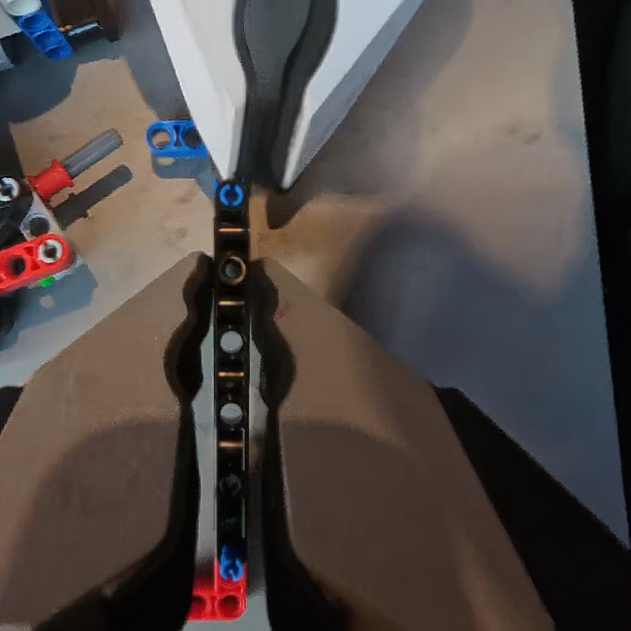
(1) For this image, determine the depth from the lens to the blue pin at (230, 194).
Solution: about 0.146 meters
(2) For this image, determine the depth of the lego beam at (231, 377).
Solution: about 0.141 meters
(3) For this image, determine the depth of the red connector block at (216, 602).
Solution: about 0.144 meters
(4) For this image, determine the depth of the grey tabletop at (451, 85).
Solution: about 0.181 meters
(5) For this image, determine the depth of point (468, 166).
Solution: about 0.181 meters
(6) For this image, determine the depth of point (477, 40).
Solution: about 0.183 meters
